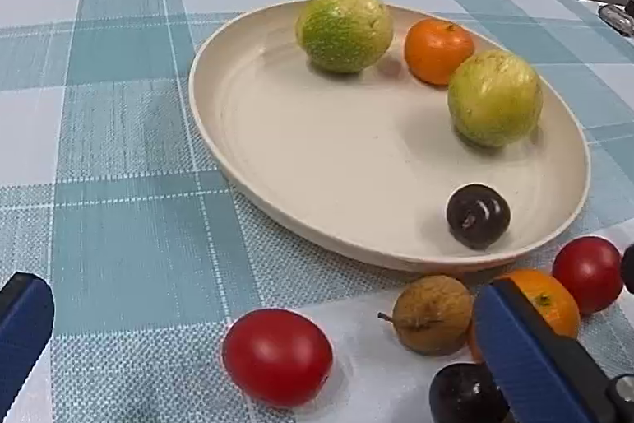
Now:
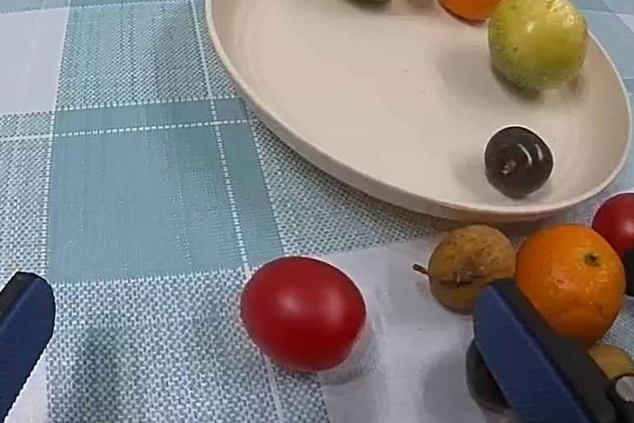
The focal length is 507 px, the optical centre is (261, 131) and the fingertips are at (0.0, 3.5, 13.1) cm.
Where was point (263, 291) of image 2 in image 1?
[242, 339]
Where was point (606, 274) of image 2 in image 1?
[557, 312]
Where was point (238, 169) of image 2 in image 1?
[221, 234]
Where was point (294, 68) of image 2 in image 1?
[271, 140]
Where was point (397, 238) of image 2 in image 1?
[365, 290]
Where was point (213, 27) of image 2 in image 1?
[195, 104]
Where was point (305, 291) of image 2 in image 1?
[279, 338]
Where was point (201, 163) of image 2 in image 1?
[187, 229]
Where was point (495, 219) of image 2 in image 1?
[455, 269]
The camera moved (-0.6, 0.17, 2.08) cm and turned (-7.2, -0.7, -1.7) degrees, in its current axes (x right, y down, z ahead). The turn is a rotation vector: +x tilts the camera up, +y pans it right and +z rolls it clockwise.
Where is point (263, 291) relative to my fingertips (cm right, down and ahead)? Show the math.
In image 1: (242, 339)
Lens distortion: too large to triangulate
Estimated depth ~ 11.8 cm
Right of the camera ~ 0.0 cm
Down from the camera ~ 3.9 cm
Offset = (right, down, depth) - fingertips = (0.0, 3.9, 11.8) - (0.0, 3.5, 13.1) = (0.0, 0.4, -1.3) cm
Between the fingers? yes
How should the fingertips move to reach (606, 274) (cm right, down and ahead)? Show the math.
In image 1: (557, 312)
Lens distortion: too large to triangulate
Estimated depth ~ 11.7 cm
Right of the camera ~ 10.0 cm
Down from the camera ~ 4.1 cm
Offset = (right, down, depth) - fingertips = (10.0, 4.1, 11.7) - (0.0, 3.5, 13.1) = (10.0, 0.6, -1.4) cm
Between the fingers? no
